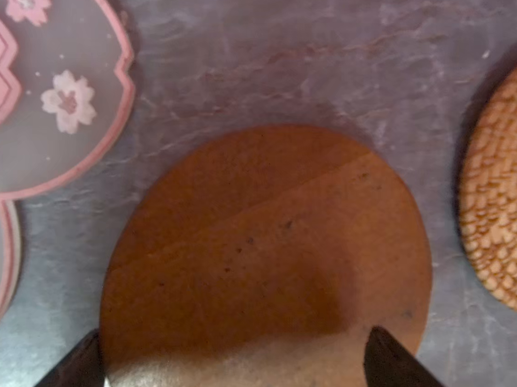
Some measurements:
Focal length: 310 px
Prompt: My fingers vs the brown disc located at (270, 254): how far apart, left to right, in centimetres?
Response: right 1.1 cm

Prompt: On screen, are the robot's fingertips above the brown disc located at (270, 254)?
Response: no

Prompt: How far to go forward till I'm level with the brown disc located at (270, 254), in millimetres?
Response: 11 mm

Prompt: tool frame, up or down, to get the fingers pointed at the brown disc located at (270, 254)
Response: up

